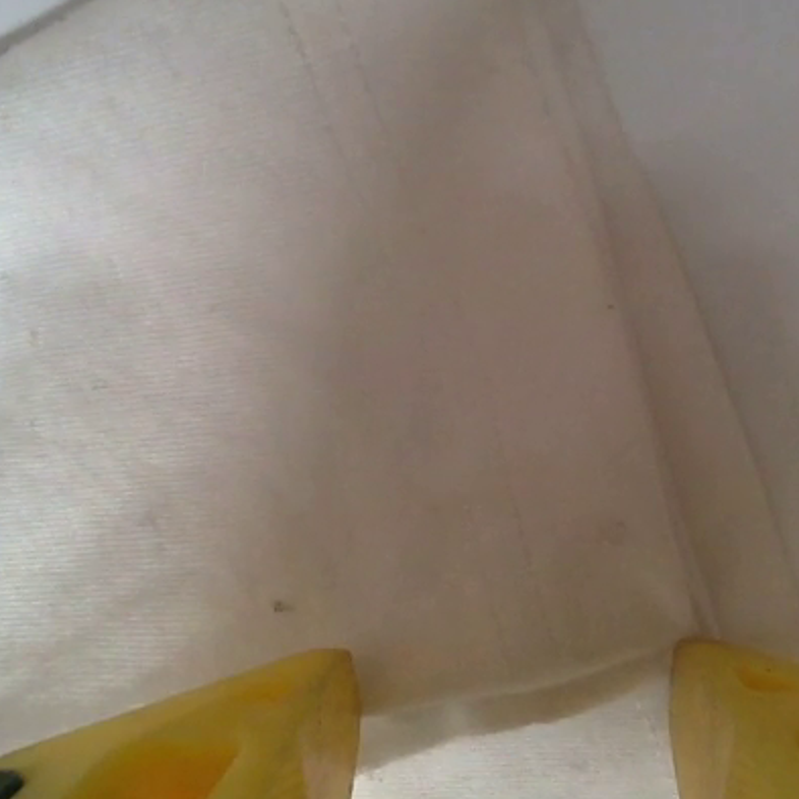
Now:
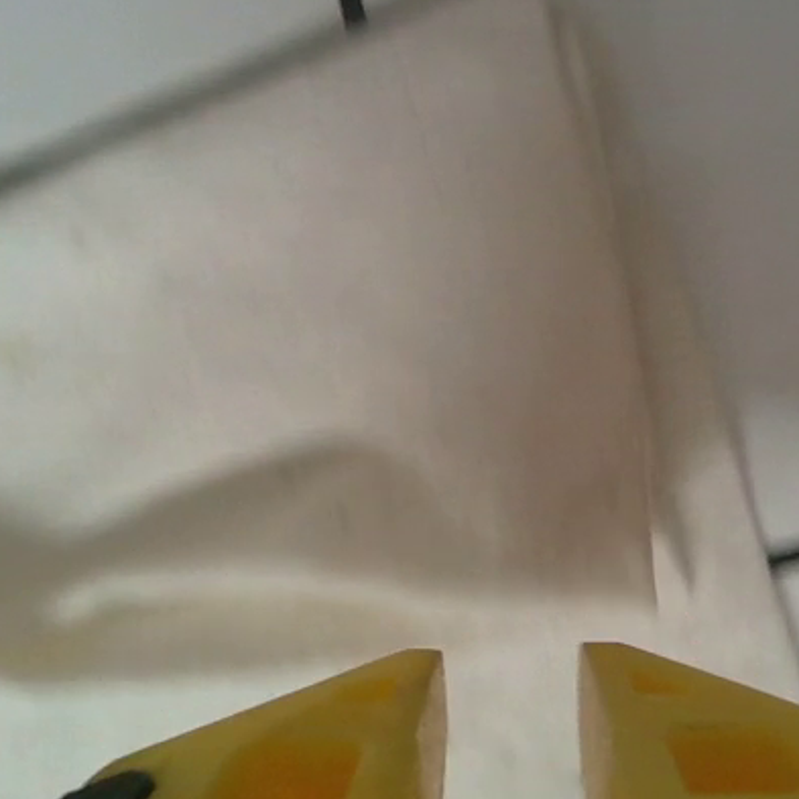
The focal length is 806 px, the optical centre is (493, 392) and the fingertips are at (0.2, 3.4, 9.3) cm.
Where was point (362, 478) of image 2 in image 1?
[274, 525]
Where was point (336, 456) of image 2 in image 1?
[235, 497]
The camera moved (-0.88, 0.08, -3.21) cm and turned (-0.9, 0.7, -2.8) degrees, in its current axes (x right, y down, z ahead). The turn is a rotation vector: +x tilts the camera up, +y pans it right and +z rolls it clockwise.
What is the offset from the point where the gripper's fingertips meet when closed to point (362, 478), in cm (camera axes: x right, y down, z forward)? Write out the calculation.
Same point in image 1: (274, 525)
Lens distortion: small
Without the rotation = (274, 525) rotated by (0.9, -0.7, 2.8) degrees = (258, 501)
Shift in x = 258 - 362 = -104 px
Pixels from centre = 258 - 493 = -235 px
Depth = (focal length * move right - pixels from centre * move ahead) / shift = (806 * (-0.88) - (-235) * (-3.21)) / (-104) = (-709.28 - 754.35) / (-104) = -1463.63 / (-104) = 14.1 cm
Right of the camera = (x - centre x) * depth / focal length = (362 - 493) * 14.1 / 806 = -2.3 cm
Down from the camera = (y - centre y) * depth / focal length = (478 - 392) * 14.1 / 806 = 1.5 cm
From the fingertips = (right, down, depth) - fingertips = (-2.3, 1.5, 14.1) - (0.2, 3.4, 9.3) = (-2.5, -1.9, 4.8) cm
If I closed now, would that point be between the fingertips? no
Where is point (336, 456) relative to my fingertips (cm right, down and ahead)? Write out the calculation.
Same point in image 1: (235, 497)
Lens distortion: small
Without the rotation = (235, 497) rotated by (0.9, -0.7, 2.8) degrees = (220, 472)
Shift in x = 220 - 336 = -116 px
Pixels from centre = 220 - 493 = -273 px
Depth = (focal length * move right - pixels from centre * move ahead) / shift = (806 * (-0.88) - (-273) * (-3.21)) / (-116) = (-709.28 - 876.33) / (-116) = -1585.61 / (-116) = 13.7 cm
Right of the camera = (x - centre x) * depth / focal length = (336 - 493) * 13.7 / 806 = -2.7 cm
Down from the camera = (y - centre y) * depth / focal length = (456 - 392) * 13.7 / 806 = 1.1 cm
From the fingertips = (right, down, depth) - fingertips = (-2.7, 1.1, 13.7) - (0.2, 3.4, 9.3) = (-2.9, -2.3, 4.4) cm
If I closed now, would that point be between the fingertips? no
